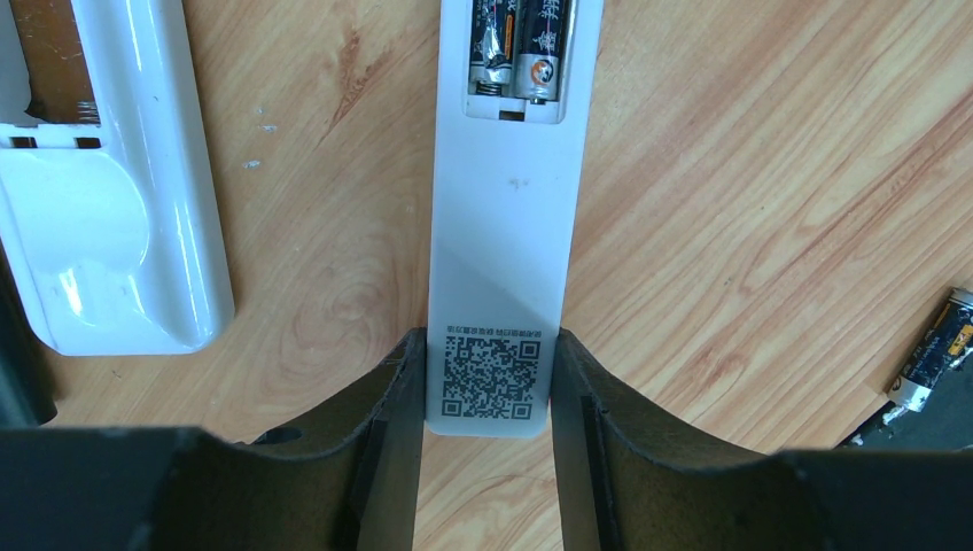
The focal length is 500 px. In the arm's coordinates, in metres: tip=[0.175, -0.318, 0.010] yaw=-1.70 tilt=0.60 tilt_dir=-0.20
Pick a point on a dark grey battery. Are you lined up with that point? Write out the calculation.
Dark grey battery: at (498, 75)
Spot straight below the gripper: (490, 338)
Error right in the picture ≈ 0.000 m
Error up in the picture ≈ 0.072 m
Picture right, in the arm's axes = (cos(yaw), sin(yaw)) = (cos(-1.70), sin(-1.70)) = (-0.129, -0.992)
Picture up, in the arm's axes = (-sin(yaw), cos(yaw)) = (0.992, -0.129)
Move = error right × picture right + error up × picture up = 0.000 × (-0.129, -0.992) + 0.072 × (0.992, -0.129) = (0.071, -0.009) m
Goal = tip + move = (0.175, -0.318) + (0.071, -0.009) = (0.246, -0.327) m
Length of the move = √(0.071² + (-0.009)²) = 0.072 m
Lined up (within 0.02 m)? 0.072 ≥ 0.02, so no
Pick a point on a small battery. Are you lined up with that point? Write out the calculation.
Small battery: at (542, 63)
Spot straight below the gripper: (490, 338)
Error right in the picture ≈ 0.010 m
Error up in the picture ≈ 0.074 m
Picture right, in the arm's axes = (cos(yaw), sin(yaw)) = (cos(-1.70), sin(-1.70)) = (-0.129, -0.992)
Picture up, in the arm's axes = (-sin(yaw), cos(yaw)) = (0.992, -0.129)
Move = error right × picture right + error up × picture up = 0.010 × (-0.129, -0.992) + 0.074 × (0.992, -0.129) = (0.072, -0.019) m
Goal = tip + move = (0.175, -0.318) + (0.072, -0.019) = (0.247, -0.337) m
Length of the move = √(0.072² + (-0.019)²) = 0.074 m
Lined up (within 0.02 m)? 0.074 ≥ 0.02, so no
